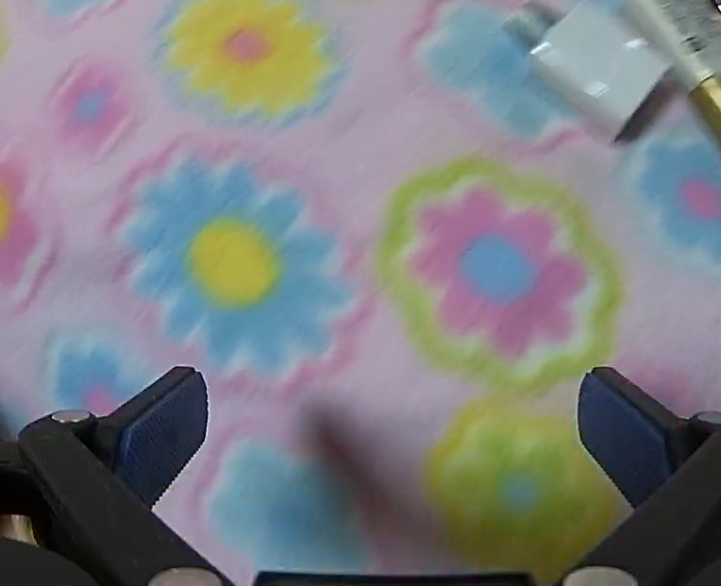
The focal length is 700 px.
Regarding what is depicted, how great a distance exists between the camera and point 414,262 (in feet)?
0.696

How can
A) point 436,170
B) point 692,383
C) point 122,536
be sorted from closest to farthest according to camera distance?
point 122,536 < point 692,383 < point 436,170

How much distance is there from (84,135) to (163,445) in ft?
0.488

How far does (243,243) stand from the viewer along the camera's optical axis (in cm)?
21.5

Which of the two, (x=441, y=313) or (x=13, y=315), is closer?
(x=441, y=313)

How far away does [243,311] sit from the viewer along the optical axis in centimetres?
21.1

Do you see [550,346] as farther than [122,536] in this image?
Yes

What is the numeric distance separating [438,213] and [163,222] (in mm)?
87

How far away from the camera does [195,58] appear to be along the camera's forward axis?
0.763 feet

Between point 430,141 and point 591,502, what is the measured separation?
0.123m

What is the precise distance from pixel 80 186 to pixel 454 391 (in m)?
0.140

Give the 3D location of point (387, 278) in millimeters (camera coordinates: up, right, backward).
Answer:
(4, 8, -211)

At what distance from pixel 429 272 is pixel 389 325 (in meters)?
0.020

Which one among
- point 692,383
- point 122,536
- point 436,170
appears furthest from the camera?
point 436,170

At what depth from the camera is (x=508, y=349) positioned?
205 millimetres

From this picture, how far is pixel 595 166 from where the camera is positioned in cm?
21.9

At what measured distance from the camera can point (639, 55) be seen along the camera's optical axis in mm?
211

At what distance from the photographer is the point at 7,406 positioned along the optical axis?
24.1 centimetres

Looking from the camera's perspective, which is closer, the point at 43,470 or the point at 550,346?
the point at 43,470

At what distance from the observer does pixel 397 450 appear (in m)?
0.200

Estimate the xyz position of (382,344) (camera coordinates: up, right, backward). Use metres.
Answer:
(-0.015, 0.006, -0.207)

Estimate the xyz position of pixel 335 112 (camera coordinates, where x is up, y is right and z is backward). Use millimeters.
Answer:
(59, -8, -225)

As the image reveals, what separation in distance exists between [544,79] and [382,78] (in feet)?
0.181
